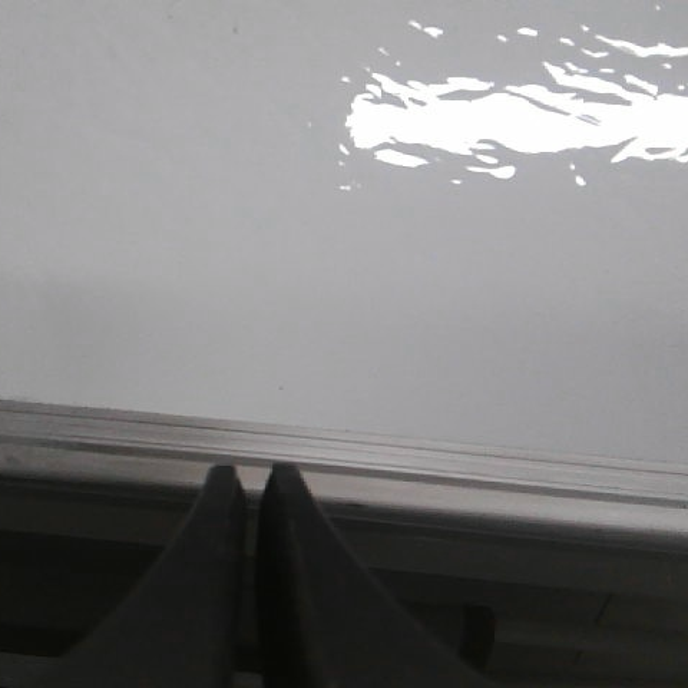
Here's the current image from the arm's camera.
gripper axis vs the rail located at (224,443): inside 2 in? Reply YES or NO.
YES
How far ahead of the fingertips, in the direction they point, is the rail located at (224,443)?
63 mm more.
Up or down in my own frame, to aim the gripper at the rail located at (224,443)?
You'd move down.
